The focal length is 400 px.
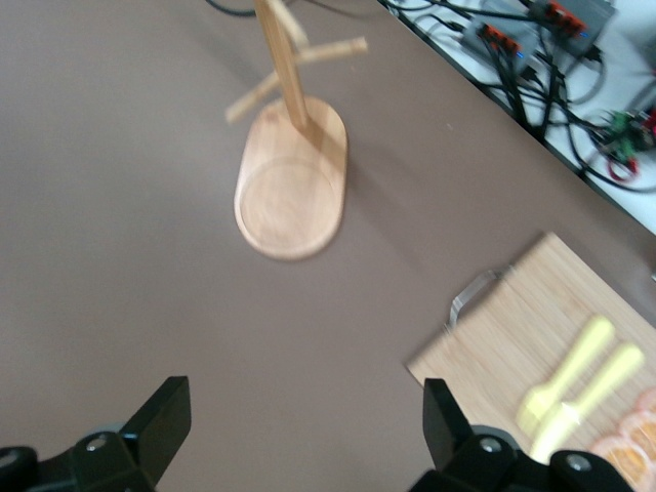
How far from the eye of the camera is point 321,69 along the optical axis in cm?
54.9

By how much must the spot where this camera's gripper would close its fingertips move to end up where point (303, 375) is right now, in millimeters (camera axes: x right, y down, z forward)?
(-22, 87, 309)

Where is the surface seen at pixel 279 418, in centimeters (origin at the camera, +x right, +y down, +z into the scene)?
(-6.1, 19.8, 46.6)

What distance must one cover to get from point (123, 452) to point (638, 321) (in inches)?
20.92

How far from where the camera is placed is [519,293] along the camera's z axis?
46.1 centimetres

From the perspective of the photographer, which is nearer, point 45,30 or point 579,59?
point 579,59

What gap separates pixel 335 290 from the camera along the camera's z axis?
1.609 ft

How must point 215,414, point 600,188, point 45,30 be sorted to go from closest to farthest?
point 215,414 < point 600,188 < point 45,30

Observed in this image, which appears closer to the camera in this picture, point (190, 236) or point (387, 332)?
point (387, 332)

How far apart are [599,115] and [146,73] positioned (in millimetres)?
624

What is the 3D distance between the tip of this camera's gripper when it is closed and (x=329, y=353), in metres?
0.318

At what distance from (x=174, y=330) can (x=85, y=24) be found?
47.8 centimetres

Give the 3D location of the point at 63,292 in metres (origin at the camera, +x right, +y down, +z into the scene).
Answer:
(-0.347, 0.055, 0.510)

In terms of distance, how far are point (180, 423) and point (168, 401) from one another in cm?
1.8

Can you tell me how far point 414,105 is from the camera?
0.531m

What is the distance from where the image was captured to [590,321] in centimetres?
45.0

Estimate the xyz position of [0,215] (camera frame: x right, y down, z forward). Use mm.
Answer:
(-449, -47, 534)

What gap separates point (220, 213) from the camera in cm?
51.8

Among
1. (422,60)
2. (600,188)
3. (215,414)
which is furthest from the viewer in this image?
(422,60)

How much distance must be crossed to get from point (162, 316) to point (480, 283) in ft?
1.295

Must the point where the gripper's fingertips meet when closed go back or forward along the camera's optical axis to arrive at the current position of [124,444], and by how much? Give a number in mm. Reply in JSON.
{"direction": "back", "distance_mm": 59}

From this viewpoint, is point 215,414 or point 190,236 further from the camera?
point 190,236

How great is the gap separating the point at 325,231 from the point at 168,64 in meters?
0.339

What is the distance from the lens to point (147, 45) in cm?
57.4

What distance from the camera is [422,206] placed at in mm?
504

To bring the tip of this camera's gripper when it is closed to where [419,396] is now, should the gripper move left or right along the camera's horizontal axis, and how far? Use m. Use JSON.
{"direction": "right", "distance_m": 0.113}

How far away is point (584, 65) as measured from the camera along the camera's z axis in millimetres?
528
